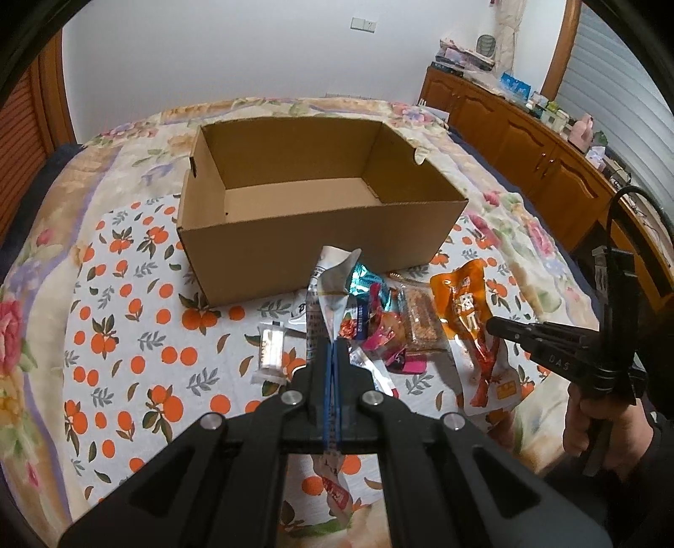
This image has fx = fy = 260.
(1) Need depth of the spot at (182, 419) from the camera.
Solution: 19.4 centimetres
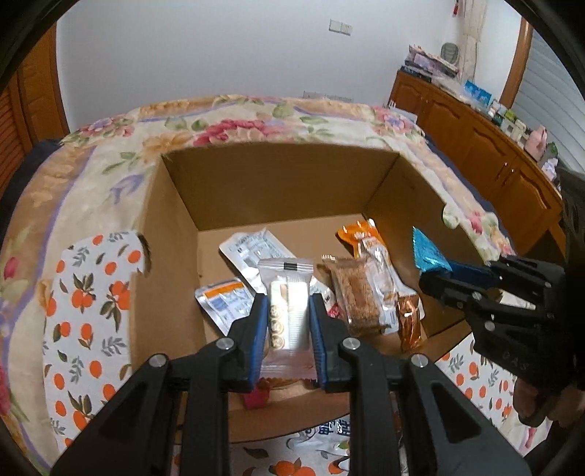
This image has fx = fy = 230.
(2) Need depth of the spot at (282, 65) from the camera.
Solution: 116.6 centimetres
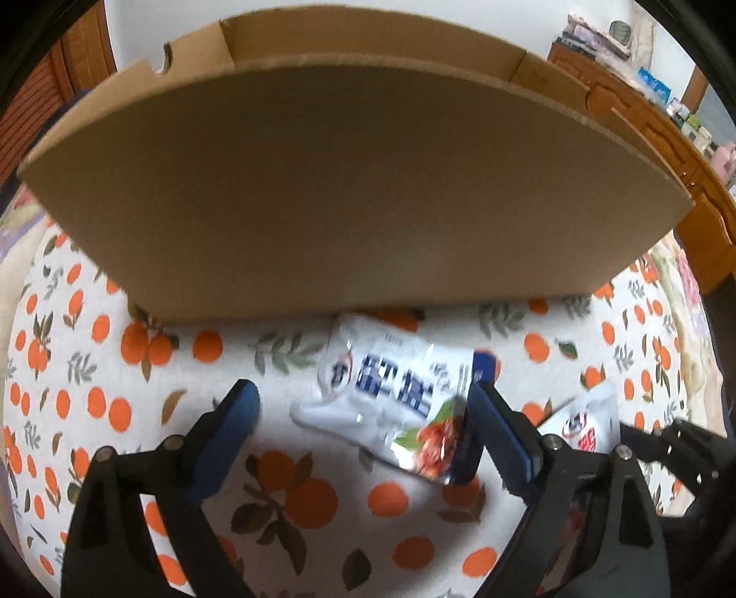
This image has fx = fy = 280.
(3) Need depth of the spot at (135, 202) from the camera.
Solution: 5.3 centimetres
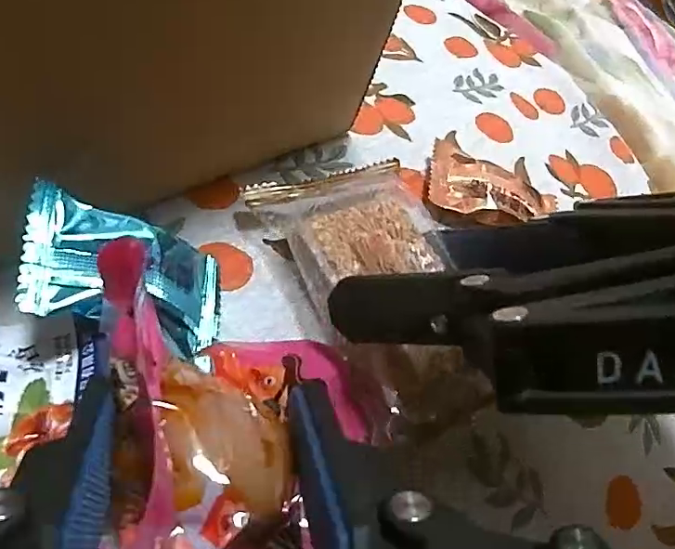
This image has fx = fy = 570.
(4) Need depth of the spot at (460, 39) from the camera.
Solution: 31.9 centimetres
